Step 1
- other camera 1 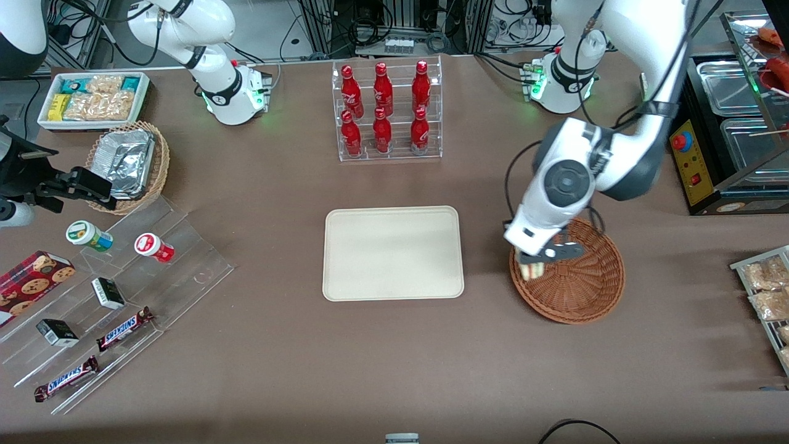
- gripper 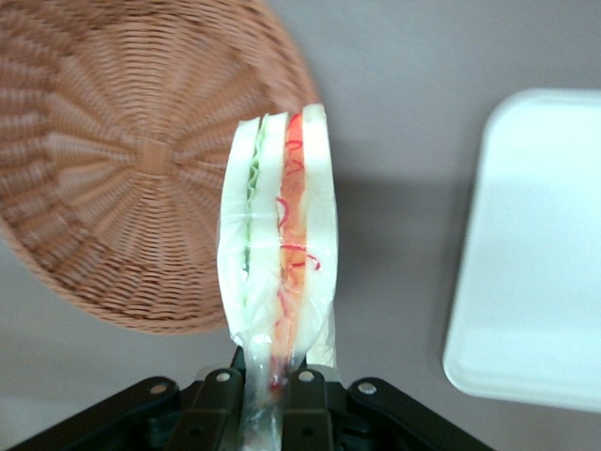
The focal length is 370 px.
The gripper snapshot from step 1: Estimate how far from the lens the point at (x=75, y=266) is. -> It's about 33.0 cm away.
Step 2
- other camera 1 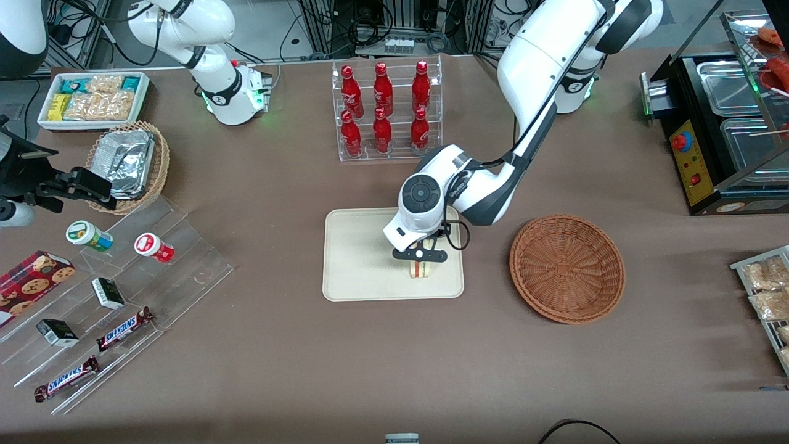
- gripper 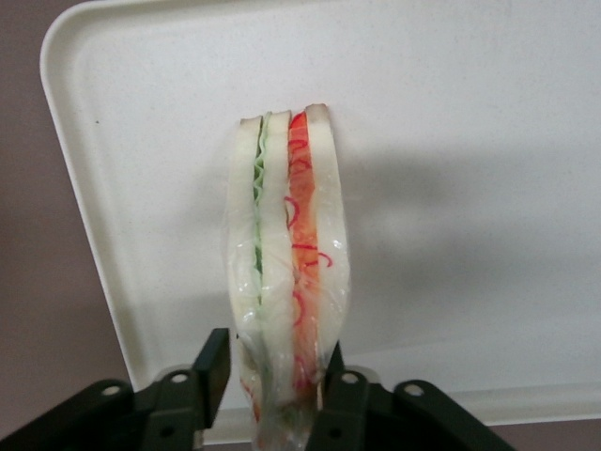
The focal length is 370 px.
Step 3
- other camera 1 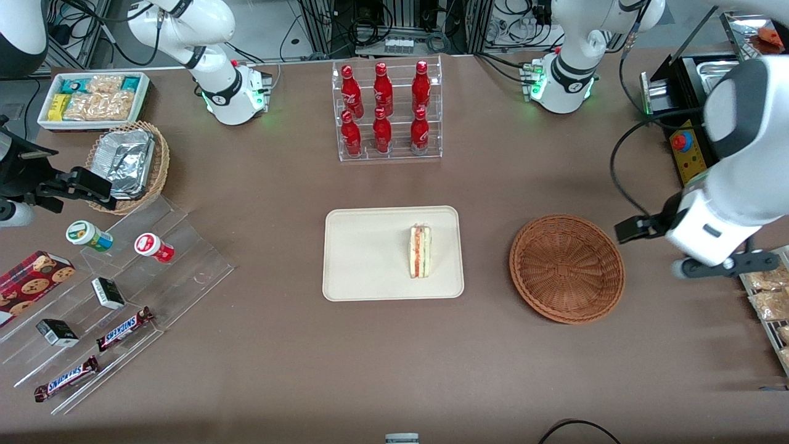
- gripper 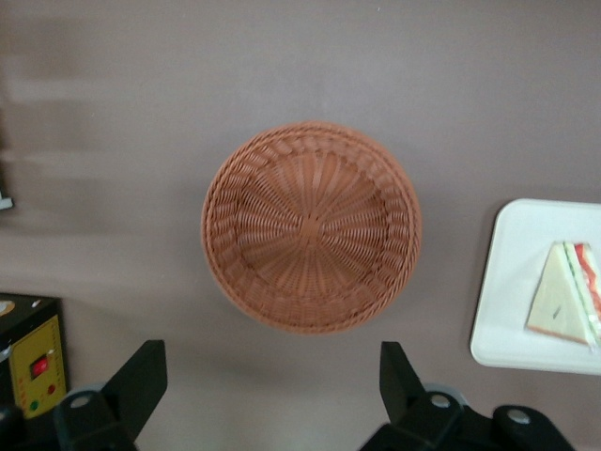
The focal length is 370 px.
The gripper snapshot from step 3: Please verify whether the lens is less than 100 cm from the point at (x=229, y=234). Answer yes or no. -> Yes.
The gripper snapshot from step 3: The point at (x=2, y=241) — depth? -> Roughly 57.0 cm from the viewpoint.
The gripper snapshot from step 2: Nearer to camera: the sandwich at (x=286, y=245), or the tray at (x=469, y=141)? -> The sandwich, by the look of it.
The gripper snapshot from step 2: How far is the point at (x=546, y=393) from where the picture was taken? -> Estimated at 24.2 cm.
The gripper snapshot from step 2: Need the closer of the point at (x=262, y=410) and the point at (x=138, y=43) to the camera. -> The point at (x=262, y=410), by the look of it.
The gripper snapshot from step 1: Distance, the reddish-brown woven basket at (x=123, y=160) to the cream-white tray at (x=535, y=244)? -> That's roughly 36.0 cm.
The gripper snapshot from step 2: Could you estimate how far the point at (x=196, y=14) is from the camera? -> The camera is 17.9 cm from the point at (x=196, y=14).
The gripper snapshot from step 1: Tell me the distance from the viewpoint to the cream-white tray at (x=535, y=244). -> Roughly 30.2 cm.
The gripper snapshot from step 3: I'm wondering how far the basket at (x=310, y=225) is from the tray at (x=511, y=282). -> Approximately 31.6 cm.
